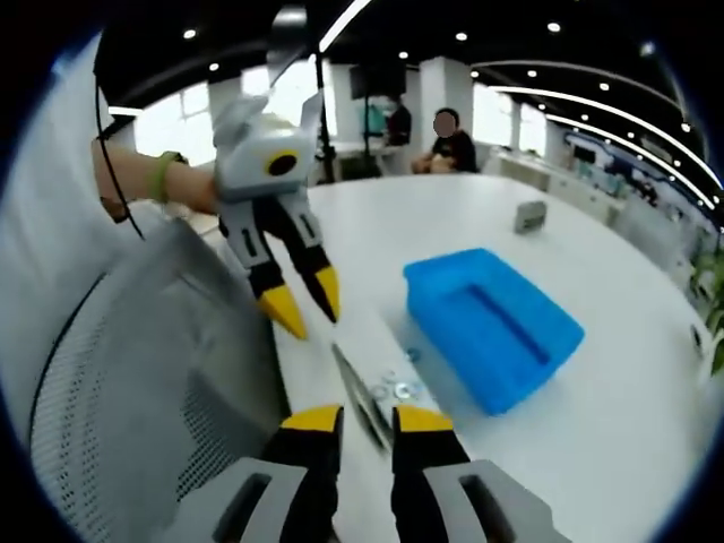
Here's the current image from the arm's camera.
how far away is the surface at (438,294) from the camera in this shot
Answer in centimetres. Just the number. 27.7
how far away is the surface at (362,423) from the camera in this shot
Answer in centimetres. Just the number. 16.7
how far away is the surface at (434,184) from the camera in this shot
Answer in centimetres. Just the number. 73.6
how far away is the surface at (384,379) from the camera in this shot
Answer in centimetres. Just the number. 20.0
